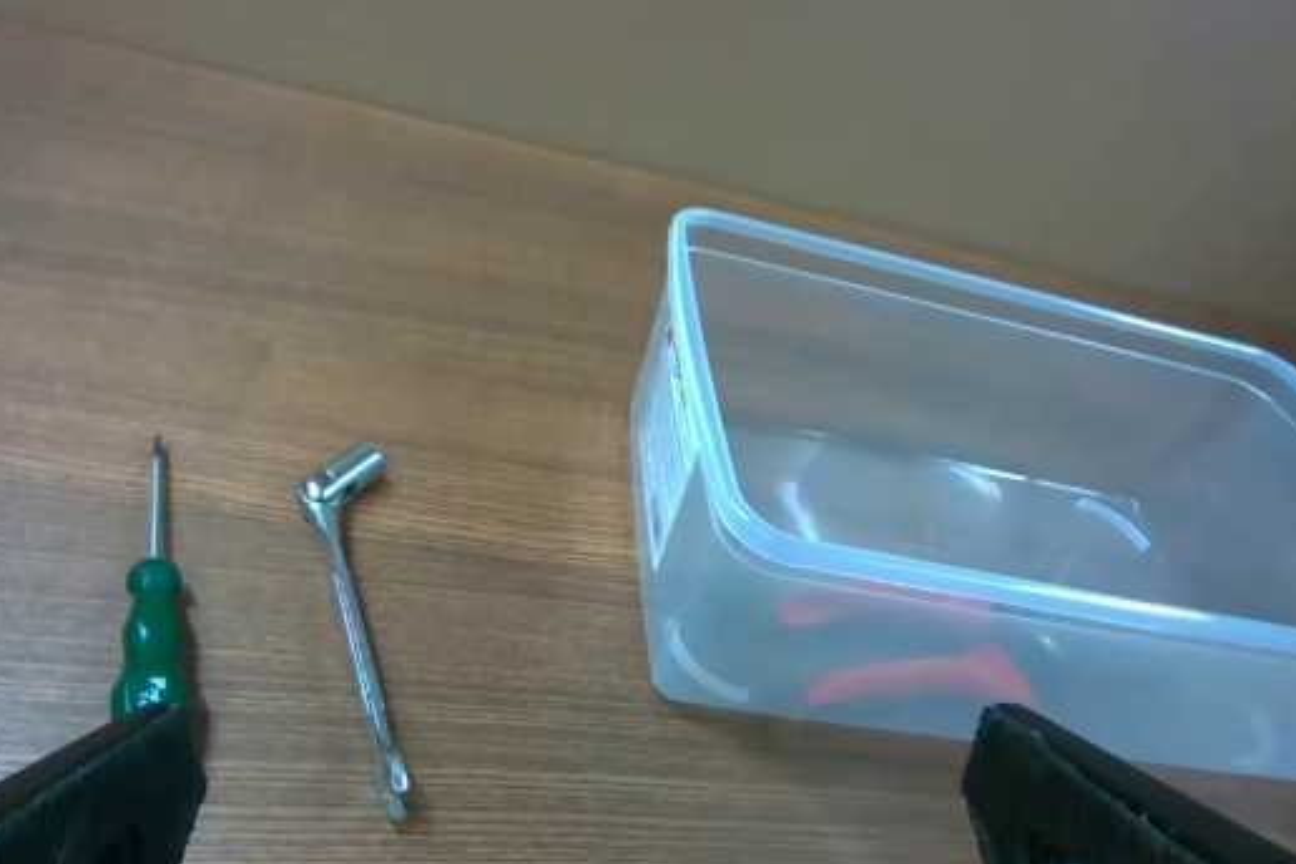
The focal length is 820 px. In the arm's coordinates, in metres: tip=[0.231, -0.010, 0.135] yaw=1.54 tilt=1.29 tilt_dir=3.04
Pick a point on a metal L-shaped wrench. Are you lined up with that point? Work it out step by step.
Metal L-shaped wrench: pixel (357, 629)
Where the gripper would land if lowered vertically: below the image
Gap right in the image ≈ -0.039 m
Gap up in the image ≈ 0.109 m
Image right, in the arm's axes = (cos(yaw), sin(yaw)) = (cos(1.54), sin(1.54)) = (0.031, 1.000)
Image up, in the arm's axes = (-sin(yaw), cos(yaw)) = (-1.000, 0.031)
Move = gap right × image right + gap up × image up = -0.039 × (0.031, 1.000) + 0.109 × (-1.000, 0.031) = (-0.110, -0.036) m
Goal = tip + move = (0.231, -0.010) + (-0.110, -0.036) = (0.121, -0.046) m
Length of the move = √((-0.110)² + (-0.036)²) = 0.116 m
Lined up (within 0.02 m)? 0.116 ≥ 0.02, so no
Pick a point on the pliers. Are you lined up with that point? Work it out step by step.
Pliers: pixel (915, 674)
Where the gripper would land if lowered vertically: below the image
Gap right in the image ≈ 0.134 m
Gap up in the image ≈ 0.095 m
Image right, in the arm's axes = (cos(yaw), sin(yaw)) = (cos(1.54), sin(1.54)) = (0.031, 1.000)
Image up, in the arm's axes = (-sin(yaw), cos(yaw)) = (-1.000, 0.031)
Move = gap right × image right + gap up × image up = 0.134 × (0.031, 1.000) + 0.095 × (-1.000, 0.031) = (-0.091, 0.137) m
Goal = tip + move = (0.231, -0.010) + (-0.091, 0.137) = (0.140, 0.127) m
Length of the move = √((-0.091)² + 0.137²) = 0.164 m
Lined up (within 0.02 m)? 0.164 ≥ 0.02, so no
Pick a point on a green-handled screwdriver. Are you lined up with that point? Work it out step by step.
Green-handled screwdriver: pixel (151, 641)
Where the gripper would land if lowered vertically: below the image
Gap right in the image ≈ -0.094 m
Gap up in the image ≈ 0.086 m
Image right, in the arm's axes = (cos(yaw), sin(yaw)) = (cos(1.54), sin(1.54)) = (0.031, 1.000)
Image up, in the arm's axes = (-sin(yaw), cos(yaw)) = (-1.000, 0.031)
Move = gap right × image right + gap up × image up = -0.094 × (0.031, 1.000) + 0.086 × (-1.000, 0.031) = (-0.089, -0.091) m
Goal = tip + move = (0.231, -0.010) + (-0.089, -0.091) = (0.142, -0.101) m
Length of the move = √((-0.089)² + (-0.091)²) = 0.127 m
Lined up (within 0.02 m)? 0.127 ≥ 0.02, so no
